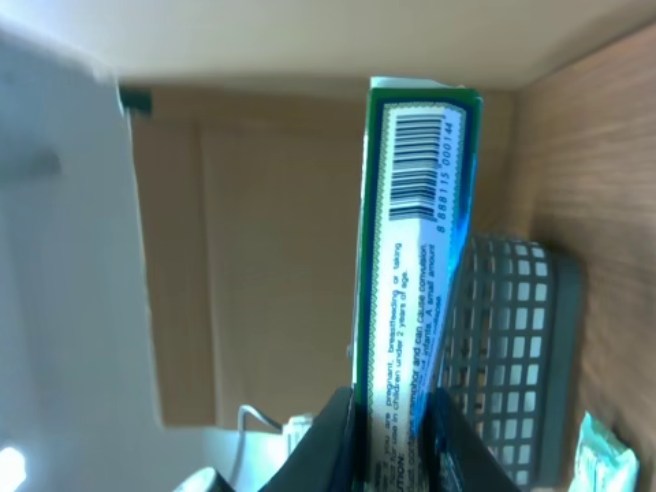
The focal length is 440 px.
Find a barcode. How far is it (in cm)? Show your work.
Position in the image: (416, 135)
Edges: (411, 218), (418, 115)
Size in pixels = sqrt((418 - 411)**2 + (218 - 115)**2) = 103 px
True size ~ 1.8 cm
Depth = focal length * true size / size in pixels = 440 * 1.8 / 103 = 7.7 cm
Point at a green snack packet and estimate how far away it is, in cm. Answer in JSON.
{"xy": [607, 463], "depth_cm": 41.7}
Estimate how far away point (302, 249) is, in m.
0.929
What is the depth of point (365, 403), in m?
0.080
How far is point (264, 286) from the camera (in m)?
0.945
